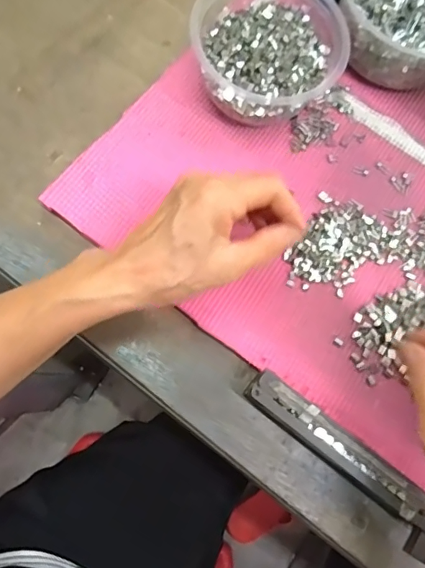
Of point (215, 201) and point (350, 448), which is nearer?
point (215, 201)

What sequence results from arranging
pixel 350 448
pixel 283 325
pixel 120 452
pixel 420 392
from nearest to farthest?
pixel 420 392
pixel 350 448
pixel 283 325
pixel 120 452

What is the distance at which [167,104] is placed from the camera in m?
0.395

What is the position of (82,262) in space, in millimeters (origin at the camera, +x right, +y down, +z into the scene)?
(-82, -13, 301)

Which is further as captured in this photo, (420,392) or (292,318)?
(292,318)

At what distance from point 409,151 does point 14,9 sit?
1.188ft

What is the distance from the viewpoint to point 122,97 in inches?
16.10

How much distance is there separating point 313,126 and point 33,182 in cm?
23.2

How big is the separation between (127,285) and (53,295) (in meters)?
0.044

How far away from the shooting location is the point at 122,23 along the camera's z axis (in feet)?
1.406

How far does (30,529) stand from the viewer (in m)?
0.511

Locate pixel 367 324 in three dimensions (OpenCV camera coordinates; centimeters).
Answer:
(11.5, 3.0, 36.1)

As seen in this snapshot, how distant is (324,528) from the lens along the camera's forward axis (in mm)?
333

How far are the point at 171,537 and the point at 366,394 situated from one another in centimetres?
34.0

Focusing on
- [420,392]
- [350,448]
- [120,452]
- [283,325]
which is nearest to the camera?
[420,392]

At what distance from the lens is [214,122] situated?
0.397 m

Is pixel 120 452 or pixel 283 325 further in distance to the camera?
pixel 120 452

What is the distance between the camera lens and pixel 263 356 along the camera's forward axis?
0.350m

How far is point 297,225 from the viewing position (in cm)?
32.1

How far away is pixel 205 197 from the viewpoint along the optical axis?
280 millimetres

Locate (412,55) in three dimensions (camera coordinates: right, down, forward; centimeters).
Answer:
(15.2, -17.4, 37.5)

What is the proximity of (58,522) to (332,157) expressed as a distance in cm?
47.4

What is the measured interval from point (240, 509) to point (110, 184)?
80.4cm
